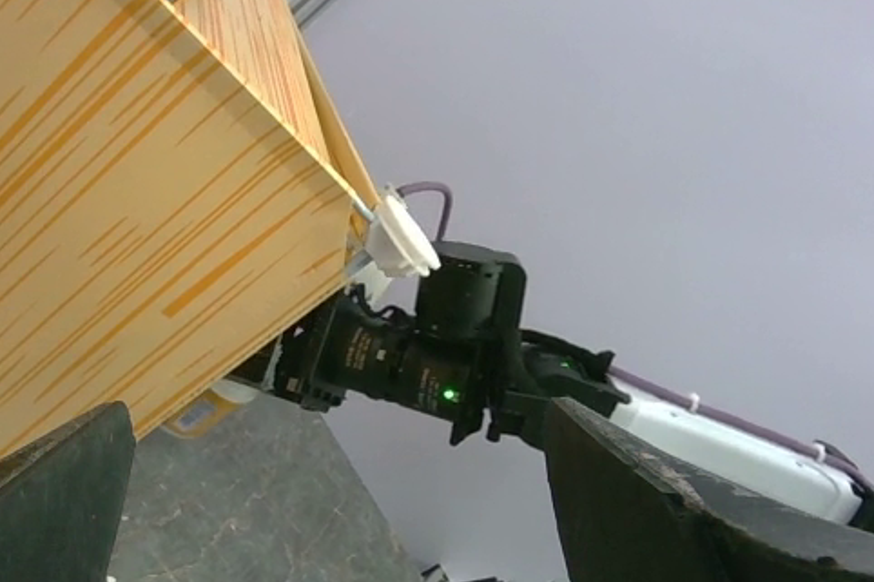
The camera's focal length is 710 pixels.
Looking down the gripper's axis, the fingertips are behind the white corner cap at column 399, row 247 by 115 mm.
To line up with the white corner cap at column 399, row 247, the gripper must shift right.
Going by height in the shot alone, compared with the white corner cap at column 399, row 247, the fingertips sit lower.
